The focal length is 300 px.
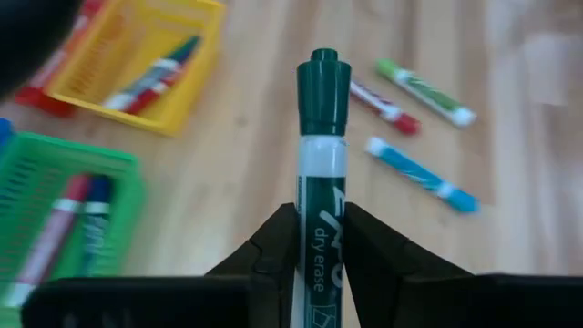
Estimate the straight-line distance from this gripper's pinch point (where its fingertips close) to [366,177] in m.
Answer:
0.21

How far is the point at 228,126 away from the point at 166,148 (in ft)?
0.23

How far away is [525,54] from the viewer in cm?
37.1

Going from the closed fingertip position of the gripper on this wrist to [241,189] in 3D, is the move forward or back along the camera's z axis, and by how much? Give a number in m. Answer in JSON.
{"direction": "forward", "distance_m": 0.190}

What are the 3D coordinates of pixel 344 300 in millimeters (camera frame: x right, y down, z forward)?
(47, 121, 267)

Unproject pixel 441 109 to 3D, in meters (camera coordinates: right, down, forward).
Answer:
(0.165, -0.063, 0.327)

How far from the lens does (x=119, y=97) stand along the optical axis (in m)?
0.32

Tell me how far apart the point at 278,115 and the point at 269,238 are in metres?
0.27

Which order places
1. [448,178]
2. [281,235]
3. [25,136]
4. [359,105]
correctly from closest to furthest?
[281,235] < [25,136] < [448,178] < [359,105]

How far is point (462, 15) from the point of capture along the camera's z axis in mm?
391

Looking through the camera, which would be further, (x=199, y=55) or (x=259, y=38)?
(x=259, y=38)

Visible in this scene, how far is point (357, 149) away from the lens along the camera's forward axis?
318 millimetres

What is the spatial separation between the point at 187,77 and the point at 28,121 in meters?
0.19

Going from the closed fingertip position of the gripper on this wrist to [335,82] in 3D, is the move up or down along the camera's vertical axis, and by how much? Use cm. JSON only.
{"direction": "up", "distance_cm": 4.5}

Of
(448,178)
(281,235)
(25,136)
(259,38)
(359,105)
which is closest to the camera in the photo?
(281,235)

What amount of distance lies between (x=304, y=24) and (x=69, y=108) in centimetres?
29.0

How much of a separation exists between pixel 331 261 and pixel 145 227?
0.25 metres

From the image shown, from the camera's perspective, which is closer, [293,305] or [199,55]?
[293,305]

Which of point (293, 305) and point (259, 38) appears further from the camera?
point (259, 38)

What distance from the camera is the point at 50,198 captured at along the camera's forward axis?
282mm

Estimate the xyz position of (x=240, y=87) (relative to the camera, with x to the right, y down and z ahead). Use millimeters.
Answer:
(-61, -91, 340)

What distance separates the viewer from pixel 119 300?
0.116 ft

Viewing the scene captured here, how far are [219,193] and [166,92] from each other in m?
0.13

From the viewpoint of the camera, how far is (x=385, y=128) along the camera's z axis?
12.91 inches

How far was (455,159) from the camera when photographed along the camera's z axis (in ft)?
1.04

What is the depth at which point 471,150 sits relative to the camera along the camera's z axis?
0.32 meters

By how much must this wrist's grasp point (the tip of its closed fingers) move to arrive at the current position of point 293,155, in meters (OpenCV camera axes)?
(-0.010, -0.031, 0.204)
